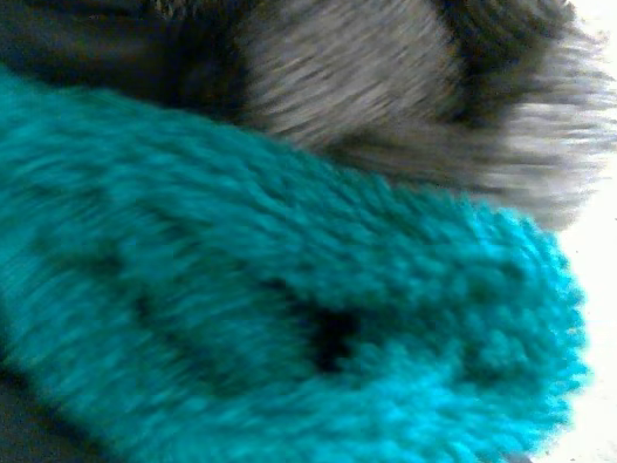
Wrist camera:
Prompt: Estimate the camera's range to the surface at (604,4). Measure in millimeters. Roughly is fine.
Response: 499 millimeters

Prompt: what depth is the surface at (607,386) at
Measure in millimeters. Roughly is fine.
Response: 499 millimeters

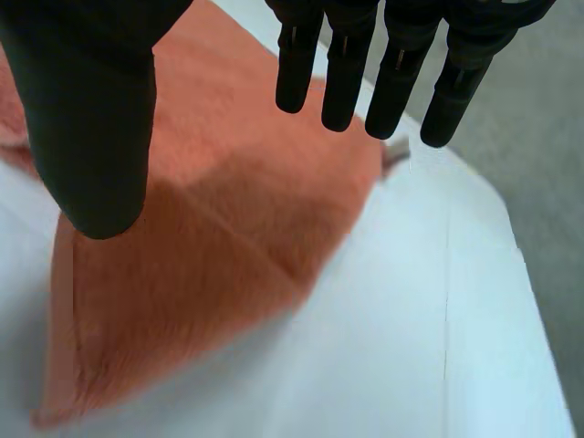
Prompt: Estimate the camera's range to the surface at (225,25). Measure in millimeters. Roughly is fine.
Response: 390 millimeters

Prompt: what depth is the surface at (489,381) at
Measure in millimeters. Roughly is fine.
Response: 252 millimeters

